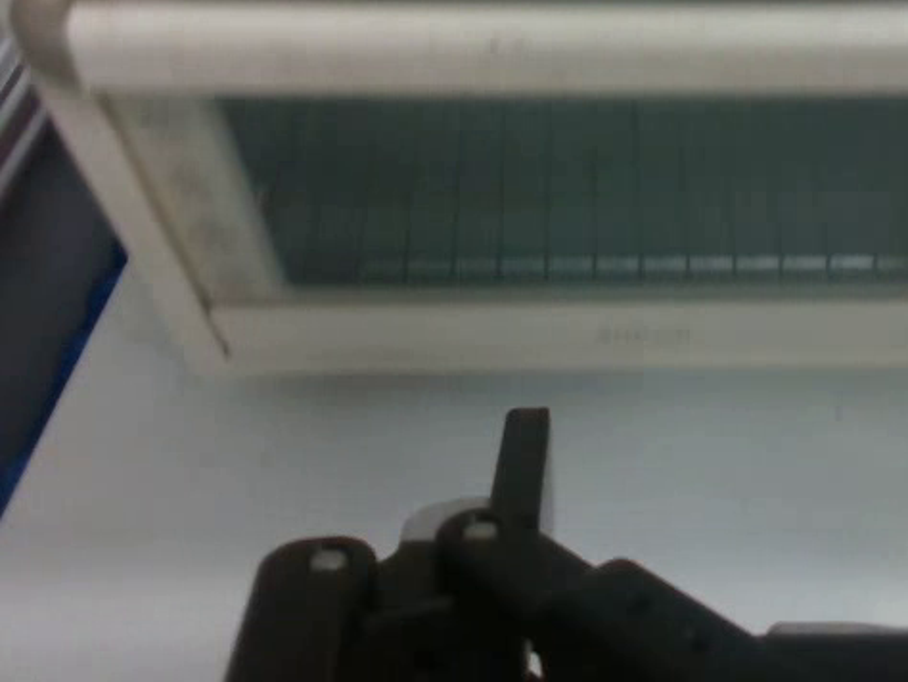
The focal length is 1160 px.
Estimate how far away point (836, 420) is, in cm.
56.3
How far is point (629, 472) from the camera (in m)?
0.547
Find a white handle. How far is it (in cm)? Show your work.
Location: (223, 48)
Endpoints: (646, 5), (646, 93)
Size in pixels = 93 − 5 = 88 px
Actual size ≈ 2.4 cm
Depth = focal length × actual size / size in pixels = 1160 × 2.4 / 88 = 31.6 cm
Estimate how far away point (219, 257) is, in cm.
47.6
